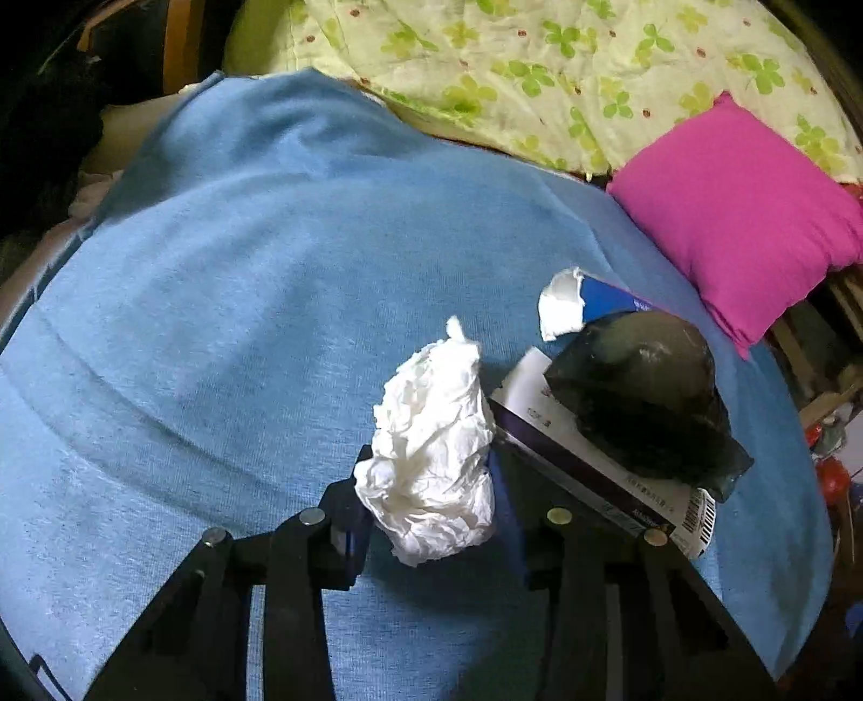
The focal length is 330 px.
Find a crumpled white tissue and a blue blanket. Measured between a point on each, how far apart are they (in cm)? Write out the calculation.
Crumpled white tissue: pixel (435, 464), depth ≈ 9.7 cm
Blue blanket: pixel (243, 324), depth ≈ 14.7 cm
Gap across the image ≈ 10.8 cm
Depth gap = 14.7 - 9.7 = 5.0 cm
Distance = √(gap across the image² + depth gap²) = √(10.8² + 5.0²) = 11.9 cm
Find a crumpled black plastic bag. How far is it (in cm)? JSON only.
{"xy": [642, 394], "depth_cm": 9.5}
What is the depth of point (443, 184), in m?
0.287
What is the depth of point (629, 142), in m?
0.488
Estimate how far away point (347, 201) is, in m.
0.231
